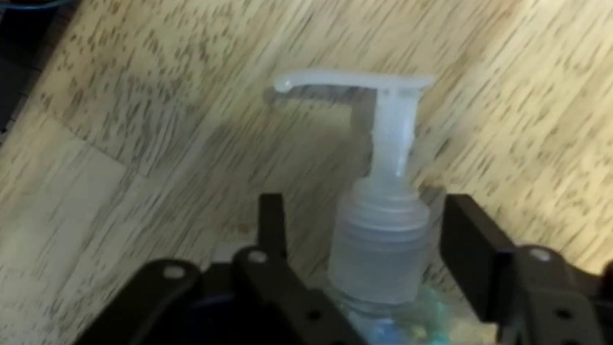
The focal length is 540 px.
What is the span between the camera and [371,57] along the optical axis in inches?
6.60

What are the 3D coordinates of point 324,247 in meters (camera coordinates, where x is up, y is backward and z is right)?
(-0.026, -0.186, 0.006)

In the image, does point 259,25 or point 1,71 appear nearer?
point 259,25

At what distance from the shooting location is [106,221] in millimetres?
174

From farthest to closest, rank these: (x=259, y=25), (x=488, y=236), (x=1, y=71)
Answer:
(x=1, y=71)
(x=259, y=25)
(x=488, y=236)

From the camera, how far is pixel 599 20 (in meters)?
0.172

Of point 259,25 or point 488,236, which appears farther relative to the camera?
point 259,25

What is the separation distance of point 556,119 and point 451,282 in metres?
0.065

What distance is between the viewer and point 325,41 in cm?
16.4

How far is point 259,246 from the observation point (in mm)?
128

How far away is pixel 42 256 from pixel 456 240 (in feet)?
0.435

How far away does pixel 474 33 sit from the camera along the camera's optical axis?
0.555 feet

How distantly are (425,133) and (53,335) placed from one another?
14.6 centimetres

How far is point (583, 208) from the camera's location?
0.629 ft

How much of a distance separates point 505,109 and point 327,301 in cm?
10.7

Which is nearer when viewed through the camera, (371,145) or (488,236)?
(488,236)

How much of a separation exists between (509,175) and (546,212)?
20 mm

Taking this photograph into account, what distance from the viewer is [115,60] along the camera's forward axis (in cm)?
15.9

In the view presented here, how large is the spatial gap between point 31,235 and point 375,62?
0.125 metres

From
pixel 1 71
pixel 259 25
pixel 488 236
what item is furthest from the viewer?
pixel 1 71

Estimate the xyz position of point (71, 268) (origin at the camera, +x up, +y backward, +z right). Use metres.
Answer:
(-0.032, -0.178, -0.079)

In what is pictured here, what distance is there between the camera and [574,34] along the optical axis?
0.173 meters

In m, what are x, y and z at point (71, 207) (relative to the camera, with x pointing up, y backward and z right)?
(-0.012, -0.172, -0.077)
